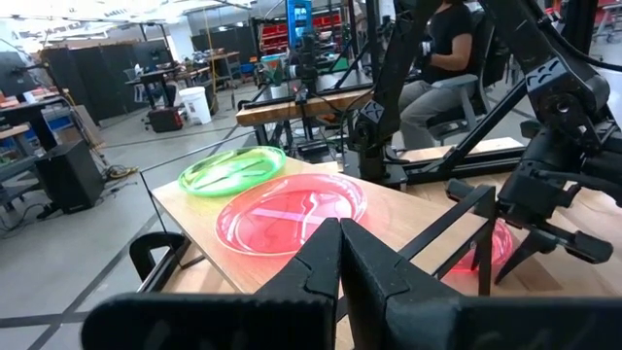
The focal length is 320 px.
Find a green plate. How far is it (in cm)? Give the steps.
Pixel: (229, 171)
Endpoints: (179, 182), (284, 161)
Span in the image = √((284 − 179)² + (182 − 161)²) = 107 px
True span ≈ 15.4 cm
Distance = focal length × true span ÷ span in the image = 320 × 15.4 ÷ 107 = 46.1 cm
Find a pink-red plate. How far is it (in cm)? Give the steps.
Pixel: (270, 218)
Endpoints: (224, 244), (351, 181)
Span in the image = √((351 − 224)² + (244 − 181)²) = 142 px
True span ≈ 15.7 cm
Distance = focal length × true span ÷ span in the image = 320 × 15.7 ÷ 142 = 35.4 cm
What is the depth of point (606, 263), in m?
0.39
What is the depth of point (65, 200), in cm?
281.3
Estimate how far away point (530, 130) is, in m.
0.42
